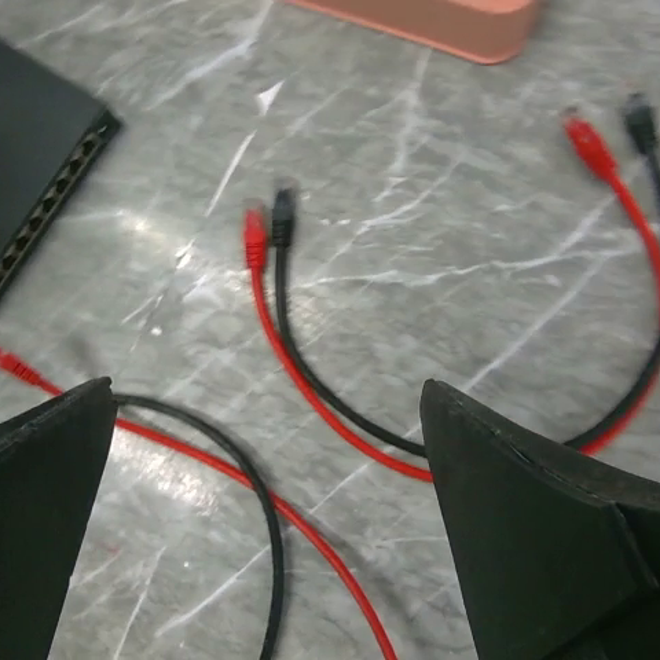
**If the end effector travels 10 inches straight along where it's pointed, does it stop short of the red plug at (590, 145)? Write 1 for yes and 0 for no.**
0

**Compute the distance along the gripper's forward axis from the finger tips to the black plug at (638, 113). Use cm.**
Approximately 19.7 centimeters.

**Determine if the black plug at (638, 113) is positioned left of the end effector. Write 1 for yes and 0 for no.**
0

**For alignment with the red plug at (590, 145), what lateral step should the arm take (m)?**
Right by 0.170 meters.

